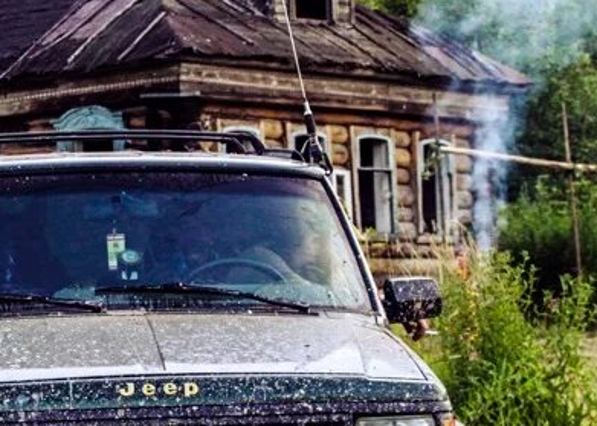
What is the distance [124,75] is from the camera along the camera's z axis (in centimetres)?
2316

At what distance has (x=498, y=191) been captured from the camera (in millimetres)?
32101

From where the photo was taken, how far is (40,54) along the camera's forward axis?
930 inches

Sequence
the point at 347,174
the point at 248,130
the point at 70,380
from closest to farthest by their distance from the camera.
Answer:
the point at 70,380
the point at 248,130
the point at 347,174

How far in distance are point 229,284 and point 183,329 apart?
565mm

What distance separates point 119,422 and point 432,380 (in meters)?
0.91

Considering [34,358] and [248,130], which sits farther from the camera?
[248,130]

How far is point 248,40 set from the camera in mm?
23582

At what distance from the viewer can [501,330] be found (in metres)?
7.74

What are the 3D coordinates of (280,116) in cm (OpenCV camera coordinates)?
(-26, -132, 2455)

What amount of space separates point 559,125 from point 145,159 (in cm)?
3238

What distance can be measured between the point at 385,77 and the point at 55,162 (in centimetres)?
2023

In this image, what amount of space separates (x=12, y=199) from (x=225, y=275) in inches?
30.3

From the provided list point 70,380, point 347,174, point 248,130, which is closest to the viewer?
point 70,380

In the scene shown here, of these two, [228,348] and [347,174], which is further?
[347,174]

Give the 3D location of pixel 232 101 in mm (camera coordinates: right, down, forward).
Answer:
(-871, -1473, 23585)

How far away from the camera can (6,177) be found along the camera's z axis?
6053 mm

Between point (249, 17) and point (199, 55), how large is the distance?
8.17 feet

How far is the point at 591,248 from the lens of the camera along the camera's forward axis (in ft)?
69.0

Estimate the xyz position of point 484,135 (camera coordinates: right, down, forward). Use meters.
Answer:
(3.03, -1.26, 29.38)

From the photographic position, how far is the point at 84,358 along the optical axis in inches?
194

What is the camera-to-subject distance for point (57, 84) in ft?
78.3
